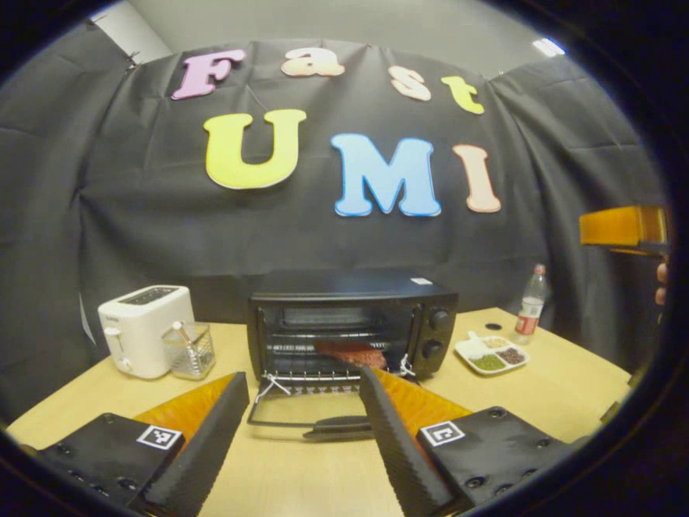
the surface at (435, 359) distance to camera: 0.420 m
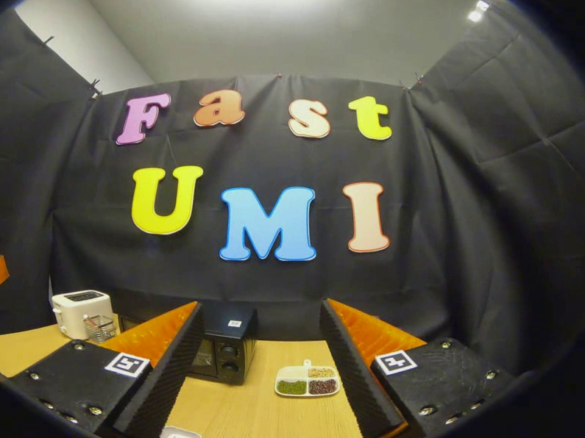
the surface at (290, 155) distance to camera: 0.886 m
